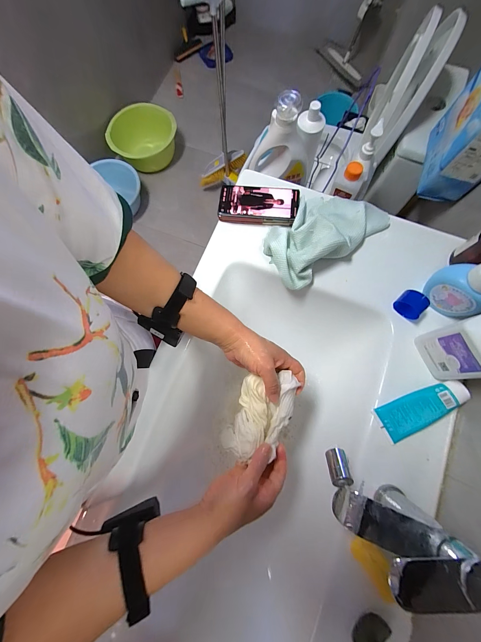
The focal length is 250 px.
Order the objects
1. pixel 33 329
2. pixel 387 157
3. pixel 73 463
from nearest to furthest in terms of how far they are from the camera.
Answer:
1. pixel 33 329
2. pixel 73 463
3. pixel 387 157

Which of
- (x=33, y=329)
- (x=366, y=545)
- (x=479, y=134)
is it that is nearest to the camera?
(x=33, y=329)

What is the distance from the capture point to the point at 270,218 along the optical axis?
49.5 centimetres

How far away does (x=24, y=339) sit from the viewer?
0.466 feet

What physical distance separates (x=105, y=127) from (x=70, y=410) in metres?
1.771

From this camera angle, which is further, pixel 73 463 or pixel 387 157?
pixel 387 157

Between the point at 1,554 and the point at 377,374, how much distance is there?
53.4 centimetres

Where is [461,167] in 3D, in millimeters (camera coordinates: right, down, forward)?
(496, -343, 566)

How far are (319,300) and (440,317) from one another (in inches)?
8.32

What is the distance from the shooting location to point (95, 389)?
0.185 meters

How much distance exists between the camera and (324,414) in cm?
52.6

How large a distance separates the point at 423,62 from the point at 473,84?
0.298 metres

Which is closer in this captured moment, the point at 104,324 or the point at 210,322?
the point at 104,324

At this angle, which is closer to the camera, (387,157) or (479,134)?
(479,134)

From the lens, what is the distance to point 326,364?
539 millimetres

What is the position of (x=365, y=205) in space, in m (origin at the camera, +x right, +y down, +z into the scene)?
(0.243, -0.226, 0.493)

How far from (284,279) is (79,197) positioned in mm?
347

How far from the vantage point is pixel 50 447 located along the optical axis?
16.0 cm

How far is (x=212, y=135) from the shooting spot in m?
1.698

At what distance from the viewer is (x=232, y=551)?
0.454 metres

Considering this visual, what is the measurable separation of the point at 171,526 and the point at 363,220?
57.2 centimetres

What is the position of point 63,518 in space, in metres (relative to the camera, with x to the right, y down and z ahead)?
(-0.119, 0.133, 0.170)

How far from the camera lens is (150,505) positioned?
348 millimetres
